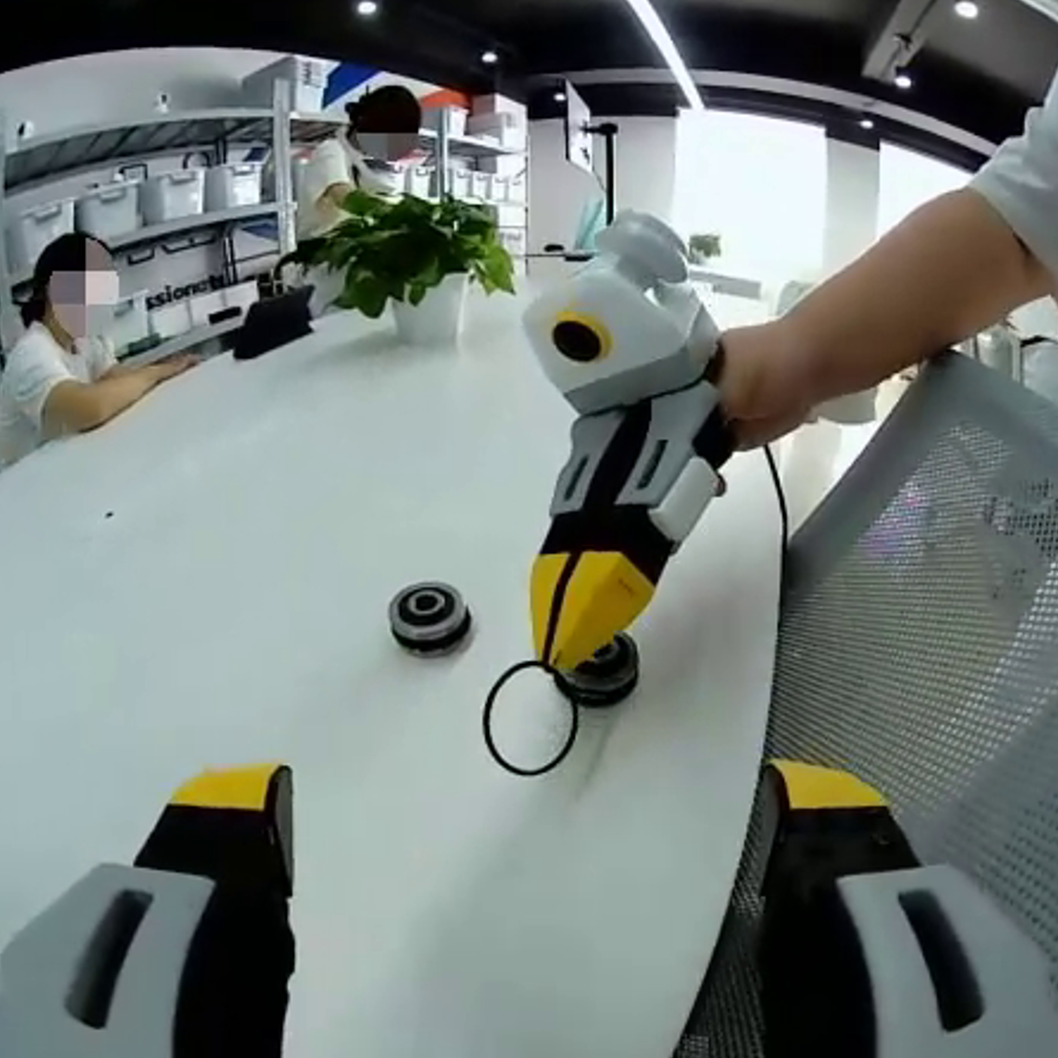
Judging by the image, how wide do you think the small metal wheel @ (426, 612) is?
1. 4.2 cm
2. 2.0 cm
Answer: 1
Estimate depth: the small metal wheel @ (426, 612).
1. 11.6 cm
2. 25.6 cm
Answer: 2
